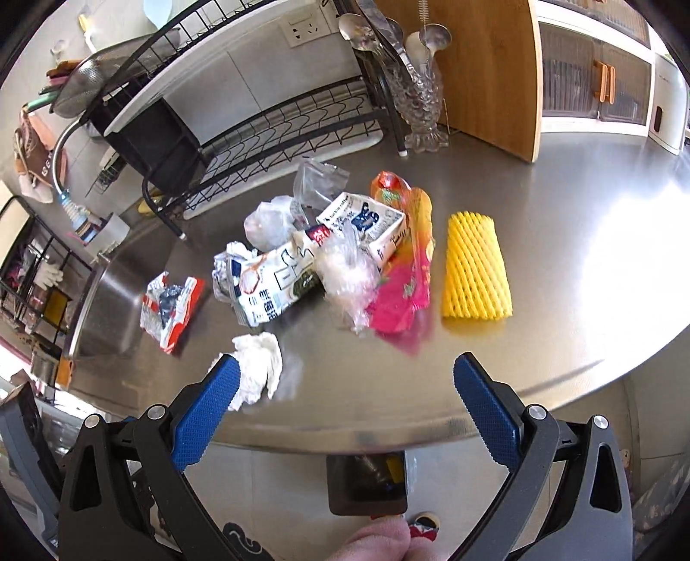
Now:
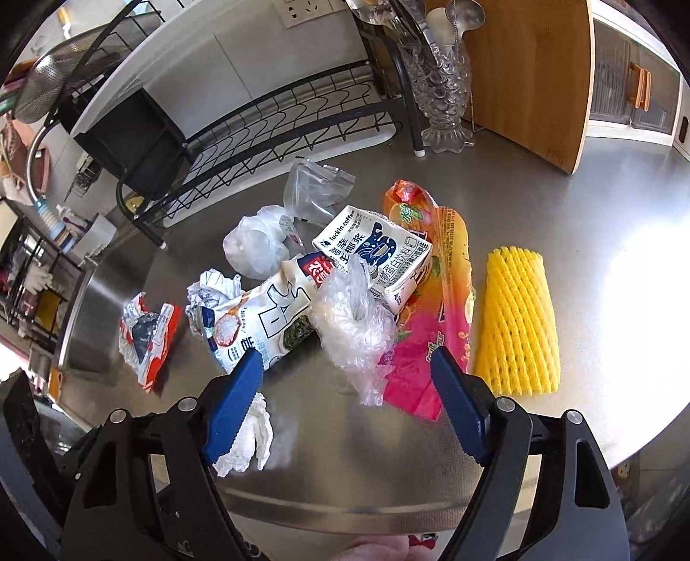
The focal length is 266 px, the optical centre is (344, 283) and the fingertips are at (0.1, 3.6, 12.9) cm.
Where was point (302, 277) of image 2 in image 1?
[308, 241]
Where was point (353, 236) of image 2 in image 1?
[347, 213]
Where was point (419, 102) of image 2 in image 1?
[401, 111]
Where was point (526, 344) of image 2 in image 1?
[478, 277]
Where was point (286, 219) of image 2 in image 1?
[295, 203]
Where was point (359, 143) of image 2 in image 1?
[353, 147]
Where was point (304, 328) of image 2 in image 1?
[310, 279]
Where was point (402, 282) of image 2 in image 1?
[383, 240]
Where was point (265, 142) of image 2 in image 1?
[275, 147]
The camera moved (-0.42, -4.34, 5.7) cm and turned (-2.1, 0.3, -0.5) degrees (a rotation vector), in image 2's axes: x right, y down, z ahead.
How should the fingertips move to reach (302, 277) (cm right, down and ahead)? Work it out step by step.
Match in image 1: (308, 241)
Lens distortion: small
With the camera's turn undone = (308, 241) rotated by (2.1, -0.3, 0.5) degrees = (307, 231)
Disparity in y = 231 − 277 = -46 px
Pixels from centre = 231 − 283 = -52 px
Depth = (focal length × move down − pixels from centre × move ahead) / disparity = (266 × (-4.34) − (-52) × 5.7) / (-46) = (-1154.44 − (-296.4)) / (-46) = -858.04 / (-46) = 18.7 cm
Right of the camera = (x − centre x) × depth / focal length = (302 − 344) × 18.7 / 266 = -3.0 cm
Down from the camera = (y − centre y) × depth / focal length = (277 − 283) × 18.7 / 266 = -0.4 cm
From the fingertips = (right, down, depth) − fingertips = (-3.0, -0.4, 18.7) − (0.1, 3.6, 12.9) = (-3.1, -4.0, 5.8) cm
Between the fingers? no
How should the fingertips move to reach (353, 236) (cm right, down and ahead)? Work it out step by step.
Match in image 1: (347, 213)
Lens distortion: too large to triangulate
Depth ≈ 20.2 cm
Right of the camera = (x − centre x) × depth / focal length = (353 − 344) × 20.2 / 266 = 0.7 cm
Down from the camera = (y − centre y) × depth / focal length = (236 − 283) × 20.2 / 266 = -3.6 cm
From the fingertips = (right, down, depth) − fingertips = (0.7, -3.6, 20.2) − (0.1, 3.6, 12.9) = (0.6, -7.2, 7.3) cm
Between the fingers? no
